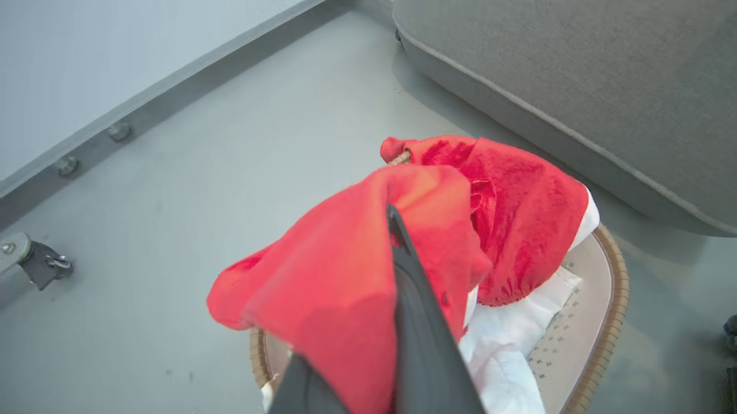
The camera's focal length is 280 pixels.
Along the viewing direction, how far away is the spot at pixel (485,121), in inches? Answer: approximately 17.7 inches
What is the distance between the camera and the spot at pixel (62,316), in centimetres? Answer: approximately 33.7 centimetres
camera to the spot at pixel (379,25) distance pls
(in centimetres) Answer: approximately 57.5 centimetres
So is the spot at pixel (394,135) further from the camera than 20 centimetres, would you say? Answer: yes
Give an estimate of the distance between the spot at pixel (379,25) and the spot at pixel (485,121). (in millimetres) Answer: approximately 320 millimetres
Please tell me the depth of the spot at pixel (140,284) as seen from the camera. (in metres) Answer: approximately 0.359 metres
